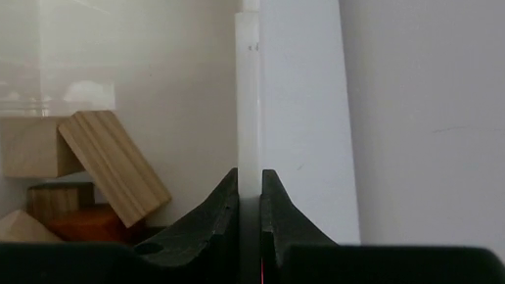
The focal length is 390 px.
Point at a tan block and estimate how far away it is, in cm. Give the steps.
Position in the image: (36, 153)
Edges: (41, 118), (41, 177)
Apparent span = 177 - 118 = 59 px
Physical span: about 3.1 cm
Depth = focal length * physical span / apparent span = 390 * 3.1 / 59 = 20.5 cm
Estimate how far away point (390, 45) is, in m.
0.477
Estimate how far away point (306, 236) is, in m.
0.083
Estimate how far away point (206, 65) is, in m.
0.219
